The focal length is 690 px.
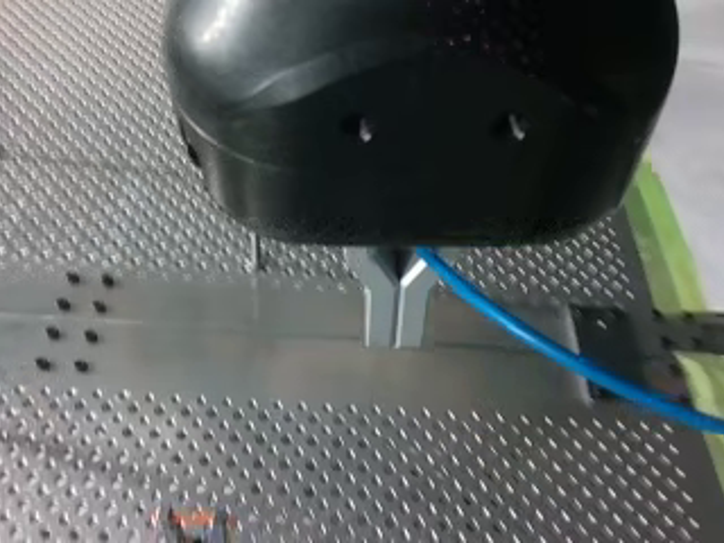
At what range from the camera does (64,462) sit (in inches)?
19.58

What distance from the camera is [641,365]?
60.5 centimetres

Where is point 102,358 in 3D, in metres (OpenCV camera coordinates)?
(-0.212, 0.071, 0.556)

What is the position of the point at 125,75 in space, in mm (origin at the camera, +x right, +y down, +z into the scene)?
(-271, -224, 791)

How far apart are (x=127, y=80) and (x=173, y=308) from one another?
33.3cm

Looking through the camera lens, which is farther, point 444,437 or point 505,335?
point 505,335

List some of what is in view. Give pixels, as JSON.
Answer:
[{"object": "blue cable", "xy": [580, 367]}]

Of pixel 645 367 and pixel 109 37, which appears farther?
pixel 109 37

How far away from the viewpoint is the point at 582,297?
648mm

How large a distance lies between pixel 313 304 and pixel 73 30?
19.56 inches

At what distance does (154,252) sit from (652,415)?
0.457 meters

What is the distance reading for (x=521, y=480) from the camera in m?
0.528

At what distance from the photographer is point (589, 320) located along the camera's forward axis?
0.628 meters

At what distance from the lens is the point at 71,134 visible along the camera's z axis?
719 mm

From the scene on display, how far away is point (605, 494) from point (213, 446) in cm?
30.2

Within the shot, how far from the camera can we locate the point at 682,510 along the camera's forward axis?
0.526 metres

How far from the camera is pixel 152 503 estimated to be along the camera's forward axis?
486 millimetres

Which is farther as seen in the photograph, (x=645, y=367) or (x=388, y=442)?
(x=645, y=367)
